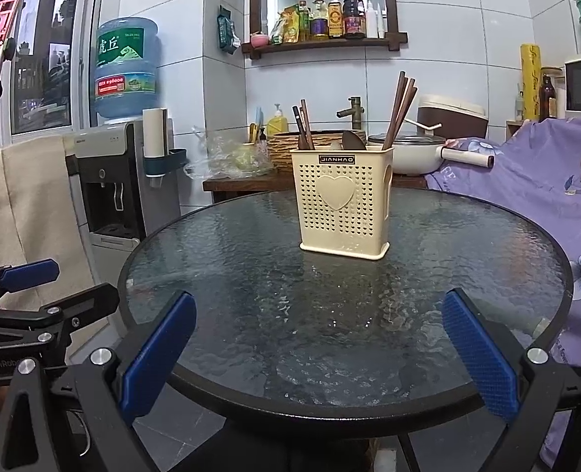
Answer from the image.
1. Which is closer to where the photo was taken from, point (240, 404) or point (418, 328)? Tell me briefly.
Looks like point (240, 404).
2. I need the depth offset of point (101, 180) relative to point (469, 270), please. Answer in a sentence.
Point (101, 180) is farther by 60.6 cm.
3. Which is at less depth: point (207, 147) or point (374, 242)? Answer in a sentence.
Point (374, 242) is nearer the lens.
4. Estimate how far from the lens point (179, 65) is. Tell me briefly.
102.3 cm, roughly.
